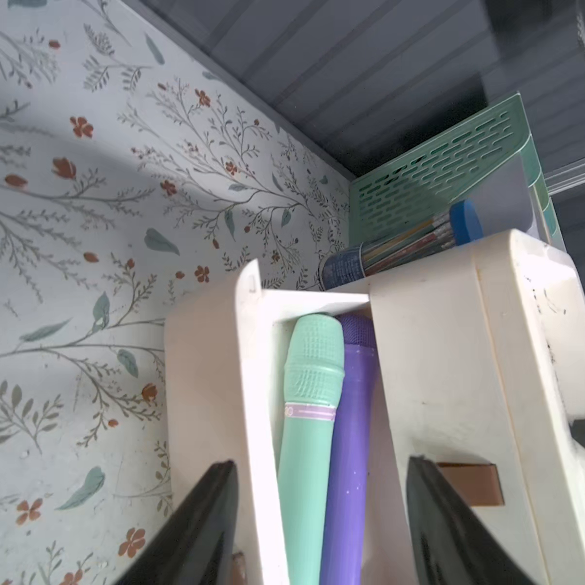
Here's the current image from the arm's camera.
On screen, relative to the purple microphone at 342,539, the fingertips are higher.
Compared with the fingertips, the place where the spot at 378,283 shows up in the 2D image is higher.
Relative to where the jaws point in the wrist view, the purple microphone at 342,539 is 148 millimeters down.
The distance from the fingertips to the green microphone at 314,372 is 131 millimeters.
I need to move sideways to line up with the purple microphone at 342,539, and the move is 16 millimeters right.
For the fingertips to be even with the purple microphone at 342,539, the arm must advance 63 millimeters.
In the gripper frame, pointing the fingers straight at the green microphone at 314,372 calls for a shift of 3 millimeters left and 60 millimeters down.
